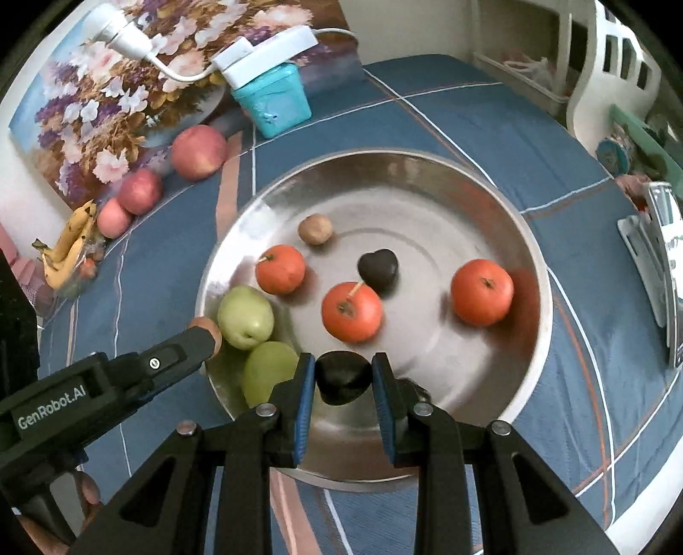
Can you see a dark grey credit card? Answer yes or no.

No

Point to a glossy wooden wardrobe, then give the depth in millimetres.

I'd need a view that shows the glossy wooden wardrobe, and this one doesn't.

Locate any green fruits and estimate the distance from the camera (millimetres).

(x=245, y=317), 154mm

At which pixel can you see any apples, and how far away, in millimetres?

(x=199, y=152), 253mm

